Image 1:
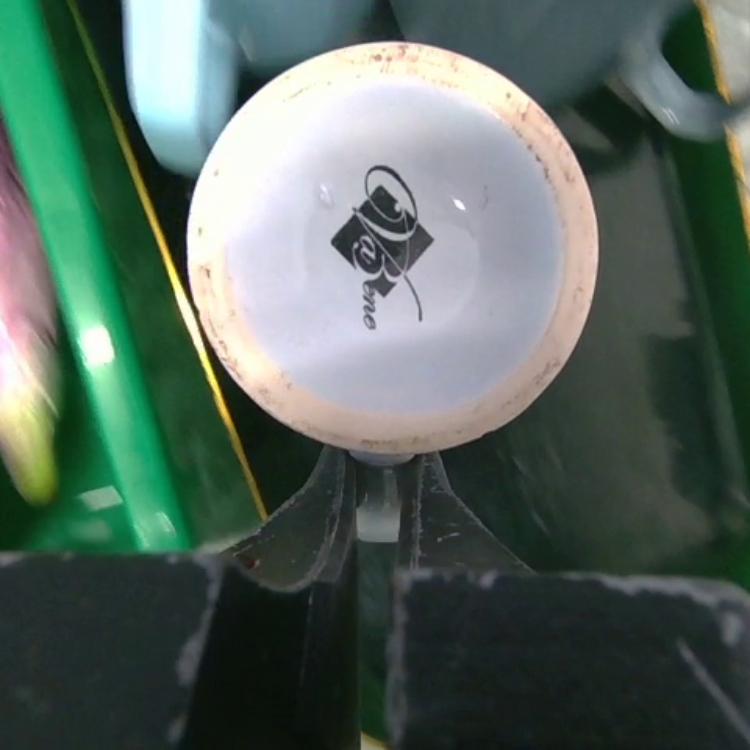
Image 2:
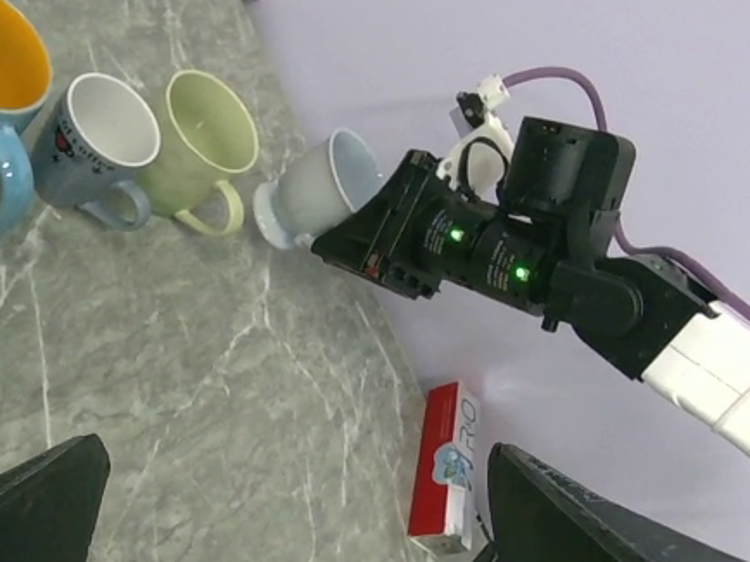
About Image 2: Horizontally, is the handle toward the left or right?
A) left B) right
A
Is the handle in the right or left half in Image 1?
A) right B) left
A
